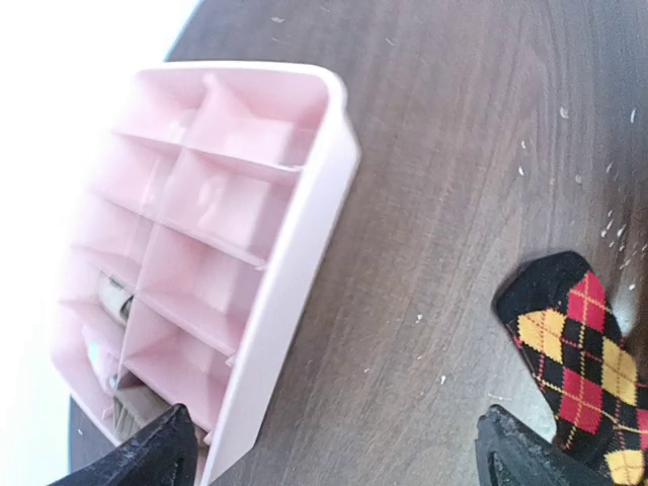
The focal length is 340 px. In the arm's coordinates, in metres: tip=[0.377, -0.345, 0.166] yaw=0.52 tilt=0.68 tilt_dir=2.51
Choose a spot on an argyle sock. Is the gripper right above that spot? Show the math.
Argyle sock: pixel (554, 311)
Spot straight below the gripper: (402, 363)
Offset right in the picture ~ 0.111 m
Offset up in the picture ~ 0.033 m
Picture right, in the arm's axes = (cos(yaw), sin(yaw)) = (cos(0.52), sin(0.52)) = (0.868, 0.497)
Picture up, in the arm's axes = (-sin(yaw), cos(yaw)) = (-0.497, 0.868)
Move = offset right * picture right + offset up * picture up = 0.111 * (0.868, 0.497) + 0.033 * (-0.497, 0.868) = (0.080, 0.084) m
New position = tip + move = (0.377, -0.345) + (0.080, 0.084) = (0.457, -0.261) m
Length of the move = sqrt(0.080**2 + 0.084**2) = 0.116 m
Lined up (within 0.02 m)? 0.116 >= 0.02, so no
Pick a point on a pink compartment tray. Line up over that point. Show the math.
Pink compartment tray: pixel (228, 161)
Spot straight below the gripper: (402, 363)
Offset right in the picture ~ -0.119 m
Offset up in the picture ~ 0.149 m
Picture right, in the arm's axes = (cos(yaw), sin(yaw)) = (cos(0.52), sin(0.52)) = (0.868, 0.497)
Picture up, in the arm's axes = (-sin(yaw), cos(yaw)) = (-0.497, 0.868)
Move = offset right * picture right + offset up * picture up = -0.119 * (0.868, 0.497) + 0.149 * (-0.497, 0.868) = (-0.177, 0.070) m
New position = tip + move = (0.377, -0.345) + (-0.177, 0.070) = (0.200, -0.275) m
Length of the move = sqrt((-0.177)**2 + 0.070**2) = 0.190 m
Lined up before moving (within 0.02 m)? 0.190 >= 0.02, so no
